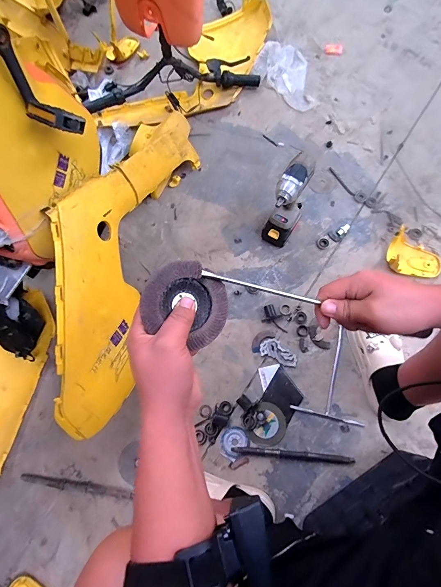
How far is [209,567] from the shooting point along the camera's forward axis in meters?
0.24

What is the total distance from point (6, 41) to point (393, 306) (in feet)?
1.89

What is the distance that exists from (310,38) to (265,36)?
0.680ft

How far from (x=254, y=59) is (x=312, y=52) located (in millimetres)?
266

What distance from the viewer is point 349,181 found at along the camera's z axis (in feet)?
3.40

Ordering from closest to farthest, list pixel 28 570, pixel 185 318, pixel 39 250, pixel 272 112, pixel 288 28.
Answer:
pixel 185 318 < pixel 39 250 < pixel 28 570 < pixel 272 112 < pixel 288 28

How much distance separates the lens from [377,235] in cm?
96.3

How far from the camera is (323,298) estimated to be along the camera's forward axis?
364mm

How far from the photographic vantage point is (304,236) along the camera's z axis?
96.1 centimetres

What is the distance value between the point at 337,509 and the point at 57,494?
0.66 metres

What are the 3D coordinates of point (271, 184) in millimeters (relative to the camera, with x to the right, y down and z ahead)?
(169, -362, 1036)

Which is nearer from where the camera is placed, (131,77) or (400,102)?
(400,102)

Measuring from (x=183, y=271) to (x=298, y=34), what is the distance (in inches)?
58.08

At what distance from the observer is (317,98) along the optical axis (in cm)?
115.9

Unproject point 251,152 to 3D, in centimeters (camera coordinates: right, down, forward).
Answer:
(10.4, -48.1, 106.3)

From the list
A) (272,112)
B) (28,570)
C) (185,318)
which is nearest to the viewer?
(185,318)

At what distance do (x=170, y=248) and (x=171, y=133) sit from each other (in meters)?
0.33

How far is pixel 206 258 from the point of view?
95.7cm

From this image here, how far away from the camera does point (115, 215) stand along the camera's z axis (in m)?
0.69

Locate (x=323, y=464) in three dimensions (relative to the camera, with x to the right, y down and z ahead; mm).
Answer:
(250, 417, 758)

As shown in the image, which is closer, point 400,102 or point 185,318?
point 185,318

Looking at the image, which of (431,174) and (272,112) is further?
(272,112)

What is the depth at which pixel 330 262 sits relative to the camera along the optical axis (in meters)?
0.94
